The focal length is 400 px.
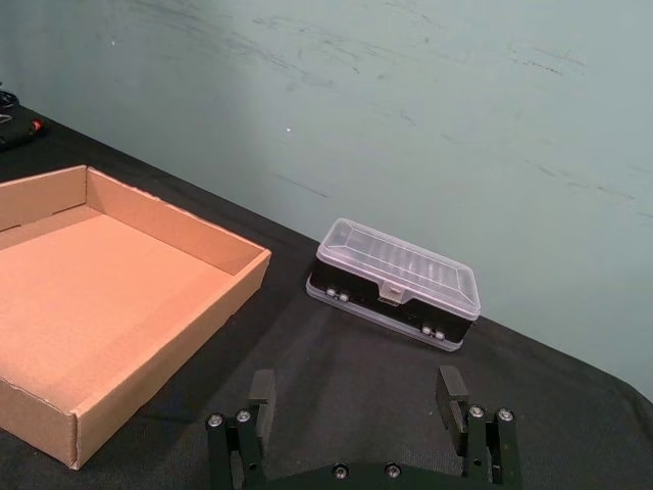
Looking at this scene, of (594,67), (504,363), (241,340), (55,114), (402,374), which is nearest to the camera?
(241,340)

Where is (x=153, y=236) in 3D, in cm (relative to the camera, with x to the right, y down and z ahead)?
(-16.3, -0.9, 37.8)

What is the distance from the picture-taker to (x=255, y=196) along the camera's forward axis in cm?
79.9

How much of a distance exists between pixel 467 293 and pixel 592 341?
458 mm

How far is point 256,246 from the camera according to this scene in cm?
35.3

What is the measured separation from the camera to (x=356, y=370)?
31.5cm

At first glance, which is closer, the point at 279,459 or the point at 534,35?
the point at 279,459

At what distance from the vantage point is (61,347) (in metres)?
0.25

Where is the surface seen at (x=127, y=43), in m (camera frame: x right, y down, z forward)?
(-0.386, -0.394, 0.774)

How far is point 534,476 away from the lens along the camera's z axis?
0.28 meters

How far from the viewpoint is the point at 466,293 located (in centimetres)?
37.4

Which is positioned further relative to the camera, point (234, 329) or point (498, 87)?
point (498, 87)

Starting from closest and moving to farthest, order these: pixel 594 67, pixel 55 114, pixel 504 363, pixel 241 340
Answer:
1. pixel 241 340
2. pixel 504 363
3. pixel 594 67
4. pixel 55 114

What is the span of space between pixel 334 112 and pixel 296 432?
55.6 centimetres

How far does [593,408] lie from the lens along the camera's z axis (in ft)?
1.19

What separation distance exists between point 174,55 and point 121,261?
56.7 centimetres

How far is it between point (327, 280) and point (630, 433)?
0.983 feet

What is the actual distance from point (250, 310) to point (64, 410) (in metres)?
0.17

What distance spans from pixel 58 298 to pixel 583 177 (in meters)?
0.66

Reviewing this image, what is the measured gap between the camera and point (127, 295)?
11.93 inches

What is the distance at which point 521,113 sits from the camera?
590mm

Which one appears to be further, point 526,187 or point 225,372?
point 526,187

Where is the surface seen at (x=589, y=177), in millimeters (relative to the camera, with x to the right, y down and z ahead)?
(390, -102, 589)
